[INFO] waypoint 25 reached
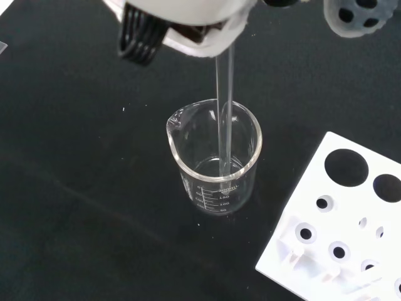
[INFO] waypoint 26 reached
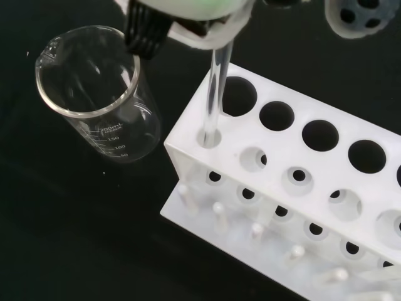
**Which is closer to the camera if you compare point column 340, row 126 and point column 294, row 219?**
point column 340, row 126

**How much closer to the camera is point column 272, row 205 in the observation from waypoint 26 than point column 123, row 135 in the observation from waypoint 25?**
0.161 metres

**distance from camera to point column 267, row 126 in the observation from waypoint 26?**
0.331 metres

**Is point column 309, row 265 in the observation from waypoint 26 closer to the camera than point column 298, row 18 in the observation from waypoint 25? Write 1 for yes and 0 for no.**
1

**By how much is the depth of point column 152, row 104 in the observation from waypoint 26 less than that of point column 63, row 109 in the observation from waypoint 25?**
0.117 metres

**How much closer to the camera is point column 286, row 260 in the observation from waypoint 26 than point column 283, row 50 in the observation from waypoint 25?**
0.173 metres

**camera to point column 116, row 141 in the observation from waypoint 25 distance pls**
0.392 metres

